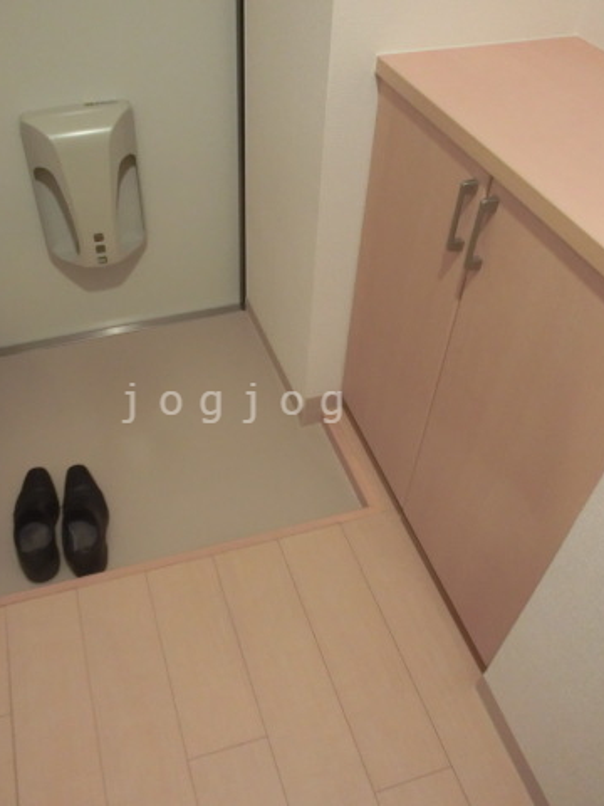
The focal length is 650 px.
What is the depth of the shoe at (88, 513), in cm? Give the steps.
Opposite edges: (85, 465), (82, 577)
Real size across the view: about 25.8 cm
Size in the image = sqrt((85 - 82)^2 + (577 - 465)^2) = 112 px
Distance = focal length * real size / size in the image = 650 * 25.8 / 112 = 149.7 cm
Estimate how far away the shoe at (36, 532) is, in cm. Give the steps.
Opposite edges: (35, 466), (37, 584)
Real size across the view: about 27.0 cm
Size in the image = sqrt((37 - 35)^2 + (584 - 466)^2) = 118 px
Distance = focal length * real size / size in the image = 650 * 27.0 / 118 = 148.7 cm
